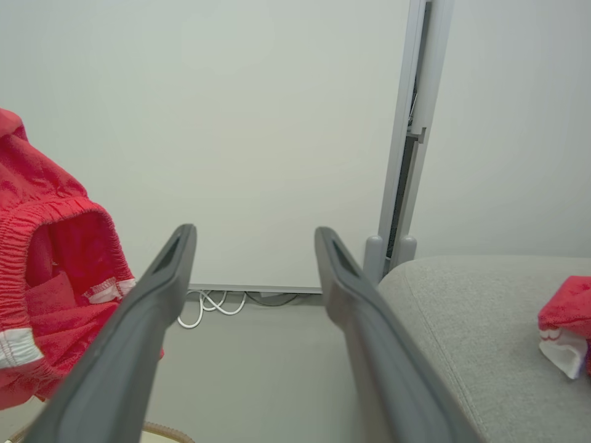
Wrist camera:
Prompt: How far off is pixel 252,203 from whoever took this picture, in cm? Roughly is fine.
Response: Roughly 73 cm from the viewpoint.

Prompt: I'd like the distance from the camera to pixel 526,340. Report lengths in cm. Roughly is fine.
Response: Estimated at 31 cm.

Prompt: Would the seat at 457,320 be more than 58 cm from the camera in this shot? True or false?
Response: False.

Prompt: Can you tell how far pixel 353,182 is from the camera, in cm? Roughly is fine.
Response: 71 cm from the camera.

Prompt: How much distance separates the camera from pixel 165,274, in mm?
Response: I'd estimate 80 mm.

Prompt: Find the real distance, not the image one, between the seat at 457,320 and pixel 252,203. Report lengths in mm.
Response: Around 493 mm, point to point.

